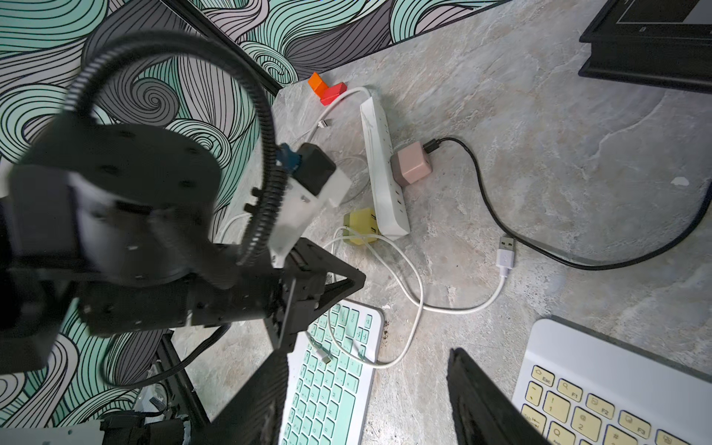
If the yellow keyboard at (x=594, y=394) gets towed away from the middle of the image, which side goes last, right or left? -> left
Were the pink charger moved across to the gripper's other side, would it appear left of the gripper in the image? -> yes
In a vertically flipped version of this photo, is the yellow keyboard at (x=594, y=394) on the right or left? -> right
